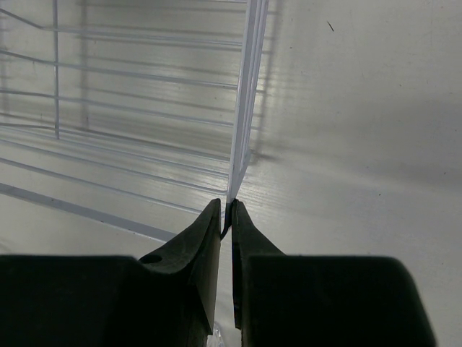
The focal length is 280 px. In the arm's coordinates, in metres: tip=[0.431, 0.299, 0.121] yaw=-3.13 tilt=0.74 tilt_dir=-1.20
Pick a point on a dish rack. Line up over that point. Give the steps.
Dish rack: pixel (89, 153)
Spot straight below the gripper: (269, 170)
Error right in the picture: about -0.196 m
Error up in the picture: about 0.008 m
Picture right, in the arm's axes = (cos(yaw), sin(yaw)) = (cos(-3.13), sin(-3.13)) = (-1.000, -0.012)
Picture up, in the arm's axes = (-sin(yaw), cos(yaw)) = (0.012, -1.000)
Move = error right * picture right + error up * picture up = -0.196 * (-1.000, -0.012) + 0.008 * (0.012, -1.000) = (0.196, -0.006) m
New position = tip + move = (0.431, 0.299) + (0.196, -0.006) = (0.627, 0.293) m
Distance to move = sqrt(0.196^2 + (-0.006)^2) = 0.196 m
Lined up before the move (within 0.02 m)? 0.196 >= 0.02, so no
